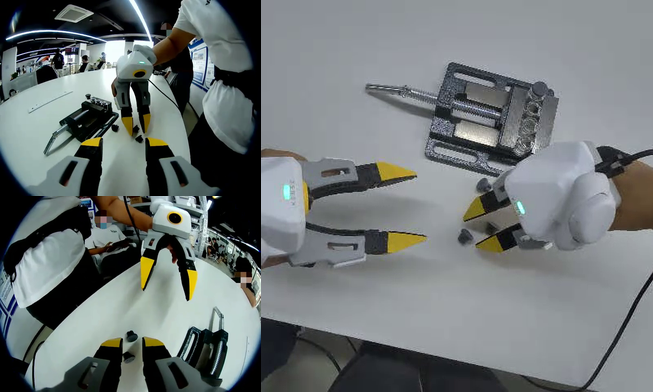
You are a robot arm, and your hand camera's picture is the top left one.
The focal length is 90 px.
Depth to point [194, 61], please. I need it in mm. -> It's 2050 mm away.
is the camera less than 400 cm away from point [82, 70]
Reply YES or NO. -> YES.
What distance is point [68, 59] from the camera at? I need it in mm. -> About 2508 mm.
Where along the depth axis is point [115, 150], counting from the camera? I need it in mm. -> About 166 mm from the camera.
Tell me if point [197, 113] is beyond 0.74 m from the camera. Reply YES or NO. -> YES.
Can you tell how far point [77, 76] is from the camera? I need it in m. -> Depth: 0.821 m.
